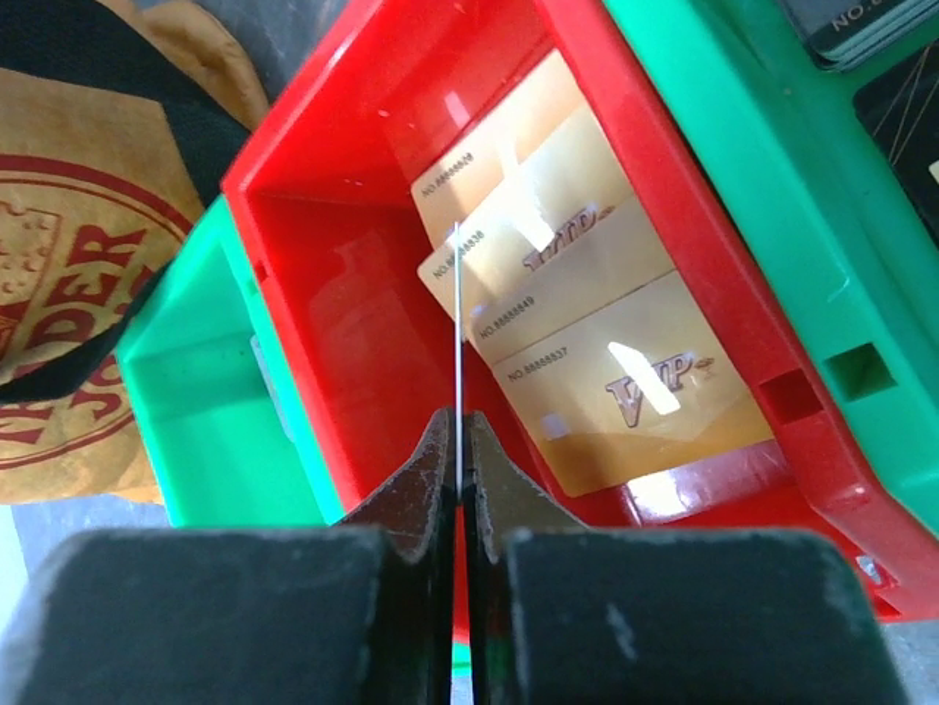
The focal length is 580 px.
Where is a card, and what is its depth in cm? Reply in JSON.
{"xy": [634, 392], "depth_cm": 17.0}
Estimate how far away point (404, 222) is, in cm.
21.1
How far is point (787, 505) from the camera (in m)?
0.149
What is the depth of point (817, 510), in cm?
8.7
